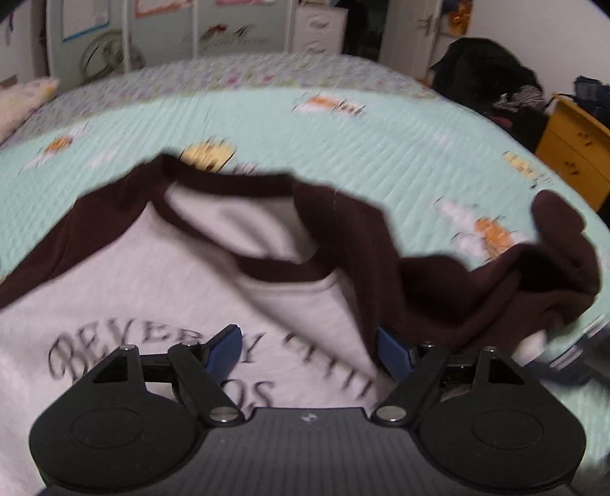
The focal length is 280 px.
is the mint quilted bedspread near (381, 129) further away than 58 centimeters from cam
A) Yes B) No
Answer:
B
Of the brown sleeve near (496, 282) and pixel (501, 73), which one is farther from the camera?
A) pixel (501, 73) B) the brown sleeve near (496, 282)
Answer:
A
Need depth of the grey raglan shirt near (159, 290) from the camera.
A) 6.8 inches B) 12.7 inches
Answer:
A
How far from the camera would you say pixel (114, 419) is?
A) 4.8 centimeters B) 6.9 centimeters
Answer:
A
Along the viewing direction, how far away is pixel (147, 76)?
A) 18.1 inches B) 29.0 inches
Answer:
B
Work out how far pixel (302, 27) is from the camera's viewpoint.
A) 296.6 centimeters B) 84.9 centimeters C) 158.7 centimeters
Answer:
C
